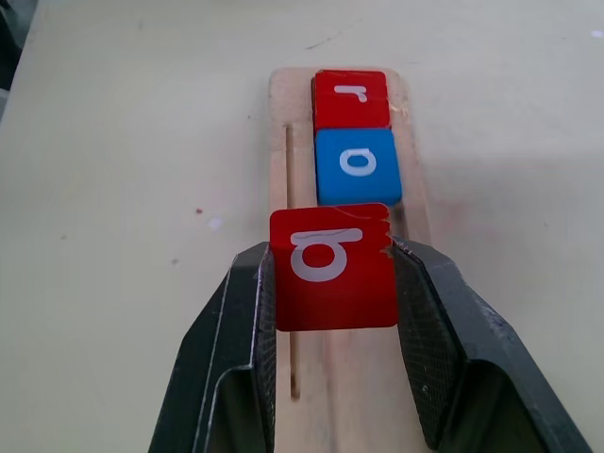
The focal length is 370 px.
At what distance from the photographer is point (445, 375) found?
0.06 meters

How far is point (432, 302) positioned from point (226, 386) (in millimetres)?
38

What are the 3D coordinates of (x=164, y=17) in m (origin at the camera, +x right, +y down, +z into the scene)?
(-0.068, -0.107, 0.188)

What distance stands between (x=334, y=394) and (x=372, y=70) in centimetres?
13.4

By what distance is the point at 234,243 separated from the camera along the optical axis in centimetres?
13.9

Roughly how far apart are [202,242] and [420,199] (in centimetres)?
8.3

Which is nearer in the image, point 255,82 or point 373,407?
point 373,407

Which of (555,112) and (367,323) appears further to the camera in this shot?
(555,112)

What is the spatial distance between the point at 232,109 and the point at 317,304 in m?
0.10

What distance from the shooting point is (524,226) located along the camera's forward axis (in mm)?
139

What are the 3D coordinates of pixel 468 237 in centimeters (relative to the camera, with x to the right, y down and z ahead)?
(6.3, 0.4, 13.7)

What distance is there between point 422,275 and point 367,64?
0.416 ft

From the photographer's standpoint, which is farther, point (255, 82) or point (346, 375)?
point (255, 82)

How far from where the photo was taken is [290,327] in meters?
0.10

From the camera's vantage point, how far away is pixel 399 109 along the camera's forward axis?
0.515ft

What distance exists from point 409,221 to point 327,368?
0.06 m

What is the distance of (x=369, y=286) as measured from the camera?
3.67 inches

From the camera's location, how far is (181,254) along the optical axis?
0.453ft

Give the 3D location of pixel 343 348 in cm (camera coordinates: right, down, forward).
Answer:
(1.5, 4.0, 12.0)

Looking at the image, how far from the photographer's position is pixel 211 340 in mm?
63

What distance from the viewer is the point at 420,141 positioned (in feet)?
0.50
